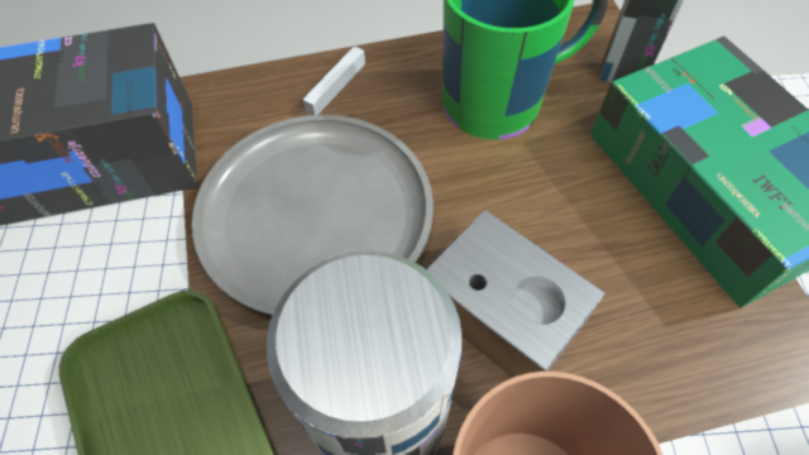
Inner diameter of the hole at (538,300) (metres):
0.026
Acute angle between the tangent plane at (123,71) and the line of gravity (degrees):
90
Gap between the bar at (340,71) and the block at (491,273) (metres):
0.146
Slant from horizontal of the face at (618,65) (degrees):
90
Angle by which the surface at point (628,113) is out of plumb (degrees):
1
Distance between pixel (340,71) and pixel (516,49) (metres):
0.138
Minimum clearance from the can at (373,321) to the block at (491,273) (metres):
0.028
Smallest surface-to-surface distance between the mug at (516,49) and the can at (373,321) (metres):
0.157
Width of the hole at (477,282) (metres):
0.009
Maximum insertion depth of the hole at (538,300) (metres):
0.010
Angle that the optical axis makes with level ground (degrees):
59
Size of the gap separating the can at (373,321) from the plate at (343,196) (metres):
0.024
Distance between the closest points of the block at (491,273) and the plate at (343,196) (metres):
0.015
